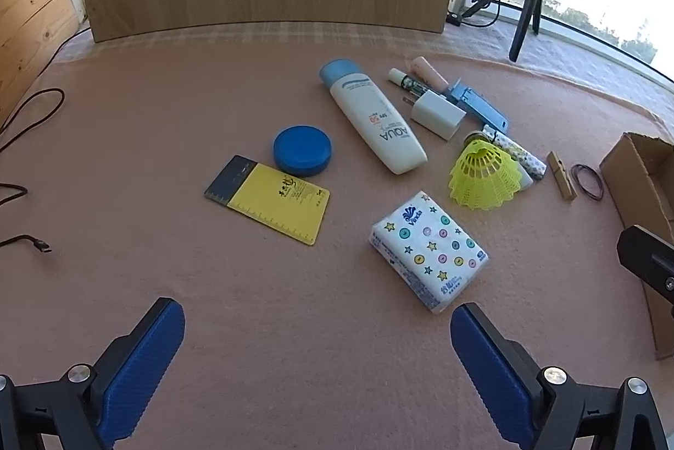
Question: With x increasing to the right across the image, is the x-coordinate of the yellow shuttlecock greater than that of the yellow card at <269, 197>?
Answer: yes

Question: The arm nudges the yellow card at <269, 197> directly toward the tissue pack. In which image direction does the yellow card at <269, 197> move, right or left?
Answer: right

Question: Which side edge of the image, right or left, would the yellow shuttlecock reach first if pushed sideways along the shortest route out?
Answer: right

